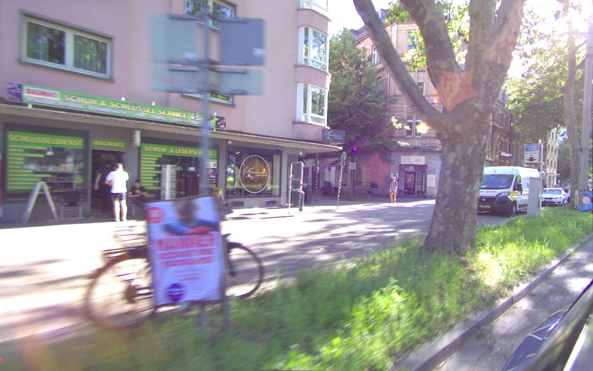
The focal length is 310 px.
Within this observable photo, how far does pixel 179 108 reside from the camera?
11.2 metres

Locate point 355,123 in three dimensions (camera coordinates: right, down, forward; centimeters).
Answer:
(597, -541, 2931)

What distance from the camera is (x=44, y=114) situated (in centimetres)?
894

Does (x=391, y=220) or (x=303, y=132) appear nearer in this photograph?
(x=391, y=220)

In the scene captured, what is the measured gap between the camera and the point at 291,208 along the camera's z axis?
14.5m

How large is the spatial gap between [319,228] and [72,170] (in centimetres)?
802

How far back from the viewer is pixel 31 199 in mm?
8900

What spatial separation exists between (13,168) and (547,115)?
4121 cm

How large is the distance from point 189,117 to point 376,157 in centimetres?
2139

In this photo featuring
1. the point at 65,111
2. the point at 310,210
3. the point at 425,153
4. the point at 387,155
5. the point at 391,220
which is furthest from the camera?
the point at 425,153

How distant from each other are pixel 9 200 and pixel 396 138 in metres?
25.9

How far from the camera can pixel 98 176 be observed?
1000cm

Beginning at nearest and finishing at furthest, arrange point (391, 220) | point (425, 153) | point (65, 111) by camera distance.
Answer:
1. point (65, 111)
2. point (391, 220)
3. point (425, 153)

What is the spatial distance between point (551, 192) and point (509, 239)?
23.7 meters

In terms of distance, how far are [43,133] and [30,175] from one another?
1.26m

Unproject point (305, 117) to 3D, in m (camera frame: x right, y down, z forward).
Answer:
(0.67, -3.14, 15.67)

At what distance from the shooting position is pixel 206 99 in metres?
2.64

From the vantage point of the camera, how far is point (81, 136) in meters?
9.87

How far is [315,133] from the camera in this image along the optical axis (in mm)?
15944

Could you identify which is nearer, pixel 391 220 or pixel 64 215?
pixel 64 215

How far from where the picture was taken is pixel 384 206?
1758cm

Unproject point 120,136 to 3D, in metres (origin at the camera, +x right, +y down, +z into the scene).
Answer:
(-5.93, -1.51, 10.57)

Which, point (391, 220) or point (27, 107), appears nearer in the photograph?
point (27, 107)
